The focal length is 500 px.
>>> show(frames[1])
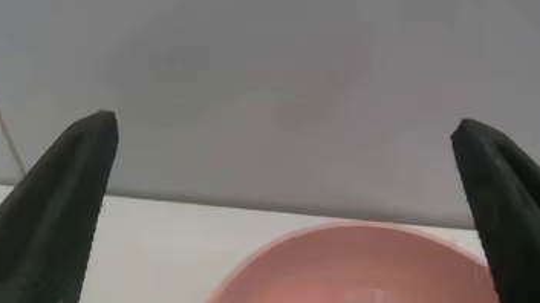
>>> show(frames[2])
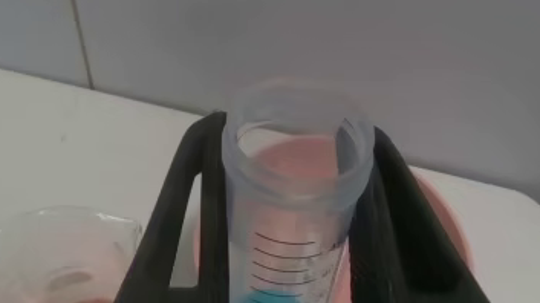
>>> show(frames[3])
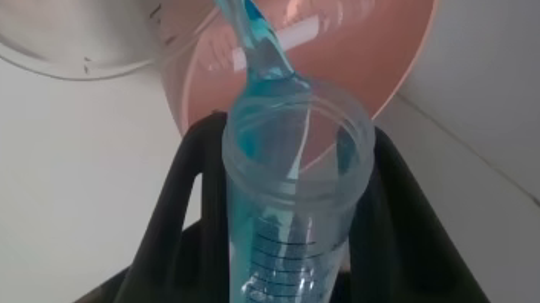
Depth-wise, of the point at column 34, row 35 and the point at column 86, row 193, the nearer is the point at column 34, row 35.
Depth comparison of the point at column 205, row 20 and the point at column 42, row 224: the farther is the point at column 42, row 224.
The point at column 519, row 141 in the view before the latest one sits 37 cm from the camera.
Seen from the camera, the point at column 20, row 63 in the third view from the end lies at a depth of 26 cm.
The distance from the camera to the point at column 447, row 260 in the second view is 8 cm.
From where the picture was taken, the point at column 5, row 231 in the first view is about 8 cm away.
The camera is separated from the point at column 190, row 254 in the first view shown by 30 cm.
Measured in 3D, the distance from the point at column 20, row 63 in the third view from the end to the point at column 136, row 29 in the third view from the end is 7 cm.
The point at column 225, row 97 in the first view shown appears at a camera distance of 27 cm.
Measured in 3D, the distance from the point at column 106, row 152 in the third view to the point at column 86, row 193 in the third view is 3 cm.
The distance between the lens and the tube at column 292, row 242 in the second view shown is 11 cm.
